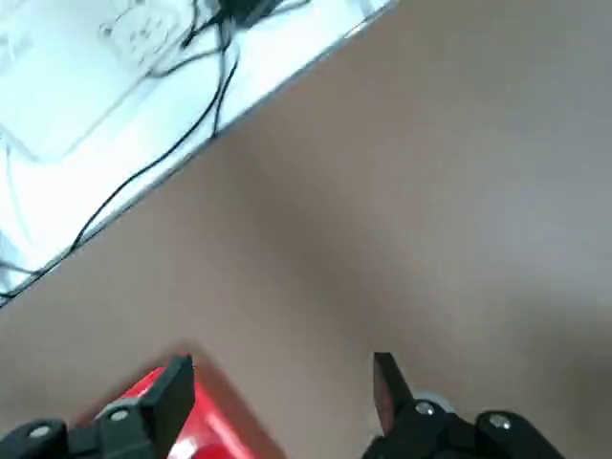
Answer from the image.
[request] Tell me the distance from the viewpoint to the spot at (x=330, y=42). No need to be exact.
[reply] 51 cm
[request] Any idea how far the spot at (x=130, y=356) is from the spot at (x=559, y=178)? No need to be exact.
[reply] 60 cm
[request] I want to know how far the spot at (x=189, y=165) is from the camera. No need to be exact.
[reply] 50 cm
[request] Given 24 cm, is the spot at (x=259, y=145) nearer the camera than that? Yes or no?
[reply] no
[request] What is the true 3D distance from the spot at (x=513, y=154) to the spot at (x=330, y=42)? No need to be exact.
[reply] 29 cm
